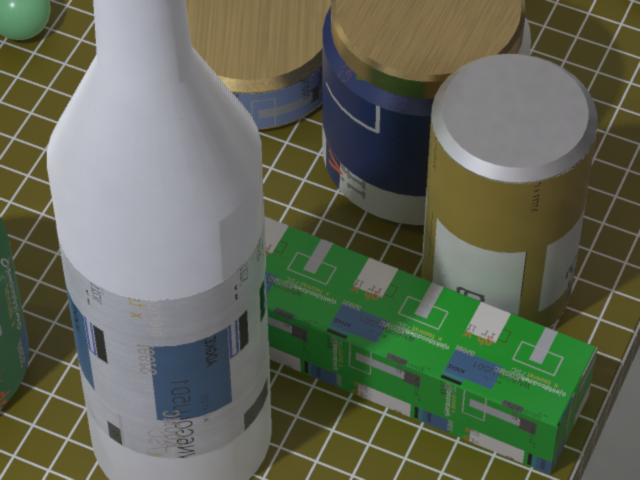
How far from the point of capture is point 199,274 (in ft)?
2.562

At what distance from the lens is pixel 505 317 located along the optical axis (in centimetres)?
91.7

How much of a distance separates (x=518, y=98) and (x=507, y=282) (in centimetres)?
8.1

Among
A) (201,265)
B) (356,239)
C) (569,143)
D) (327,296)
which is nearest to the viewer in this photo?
(201,265)

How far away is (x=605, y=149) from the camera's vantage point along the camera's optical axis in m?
1.019

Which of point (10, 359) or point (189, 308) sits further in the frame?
point (10, 359)

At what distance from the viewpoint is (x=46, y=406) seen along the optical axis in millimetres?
937

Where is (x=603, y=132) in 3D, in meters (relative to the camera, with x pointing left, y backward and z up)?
(-0.131, -1.025, 0.050)

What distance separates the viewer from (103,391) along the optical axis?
0.854m

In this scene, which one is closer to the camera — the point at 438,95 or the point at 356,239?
the point at 438,95

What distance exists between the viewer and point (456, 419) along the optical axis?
91.7 cm

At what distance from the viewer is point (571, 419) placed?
0.916 m

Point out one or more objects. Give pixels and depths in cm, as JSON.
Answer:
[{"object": "box", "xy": [423, 348], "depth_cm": 90.8}]

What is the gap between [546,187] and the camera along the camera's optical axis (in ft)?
2.837

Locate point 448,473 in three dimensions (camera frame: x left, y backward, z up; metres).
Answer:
(-0.053, -0.918, -0.097)

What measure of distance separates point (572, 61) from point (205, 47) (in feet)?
0.581

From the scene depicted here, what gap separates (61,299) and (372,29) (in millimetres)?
182

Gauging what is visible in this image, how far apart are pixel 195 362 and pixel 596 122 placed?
0.189 m
